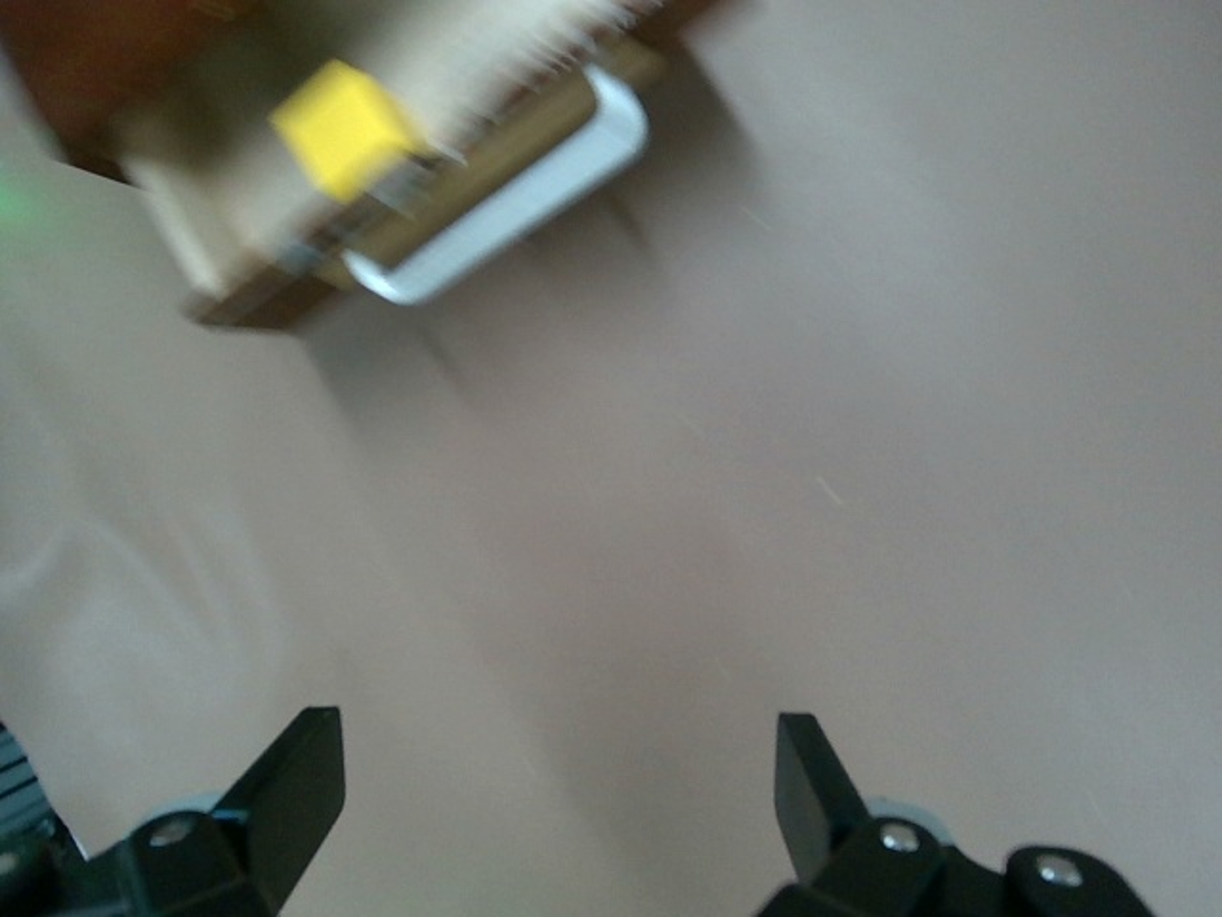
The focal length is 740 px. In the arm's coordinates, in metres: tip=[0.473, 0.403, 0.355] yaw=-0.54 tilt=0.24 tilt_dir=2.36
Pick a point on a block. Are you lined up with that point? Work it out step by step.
Block: at (346, 125)
Spot straight below the gripper: (716, 514)
Offset right in the image ~ -0.167 m
Offset up in the image ~ 0.218 m
Image right, in the arm's axes = (cos(yaw), sin(yaw)) = (cos(-0.54), sin(-0.54)) = (0.858, -0.514)
Image up, in the arm's axes = (-sin(yaw), cos(yaw)) = (0.514, 0.858)
Move = offset right * image right + offset up * image up = -0.167 * (0.858, -0.514) + 0.218 * (0.514, 0.858) = (-0.031, 0.273) m
Goal = tip + move = (0.473, 0.403) + (-0.031, 0.273) = (0.442, 0.676) m
Distance to move = sqrt((-0.031)**2 + 0.273**2) = 0.275 m
Lined up (within 0.02 m)? 0.275 >= 0.02, so no
